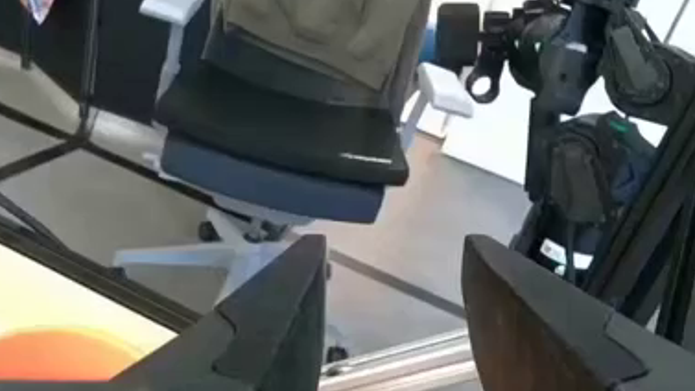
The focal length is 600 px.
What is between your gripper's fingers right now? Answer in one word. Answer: Nothing
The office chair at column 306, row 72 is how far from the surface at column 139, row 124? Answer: In the real scene, the surface at column 139, row 124 and the office chair at column 306, row 72 are separated by 1.1 m, point to point.
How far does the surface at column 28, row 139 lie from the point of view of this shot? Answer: Measured from the camera, the surface at column 28, row 139 is 2.2 m away.
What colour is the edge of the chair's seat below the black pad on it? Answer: Dark blue
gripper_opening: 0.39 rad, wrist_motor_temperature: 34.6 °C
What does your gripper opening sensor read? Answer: 0.39 rad
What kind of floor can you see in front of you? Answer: It is a smooth, plain grey floor.
